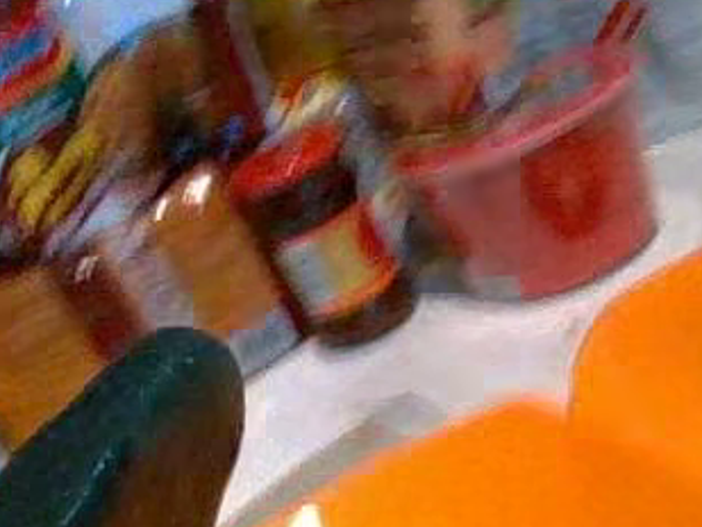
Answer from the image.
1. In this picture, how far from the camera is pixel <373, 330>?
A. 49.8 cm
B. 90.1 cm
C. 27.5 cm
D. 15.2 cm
A.
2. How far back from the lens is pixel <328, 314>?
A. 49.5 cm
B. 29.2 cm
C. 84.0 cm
A.
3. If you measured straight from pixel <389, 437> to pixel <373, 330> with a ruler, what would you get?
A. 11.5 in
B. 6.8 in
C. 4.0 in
C.
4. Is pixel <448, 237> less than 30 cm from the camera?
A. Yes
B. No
B.
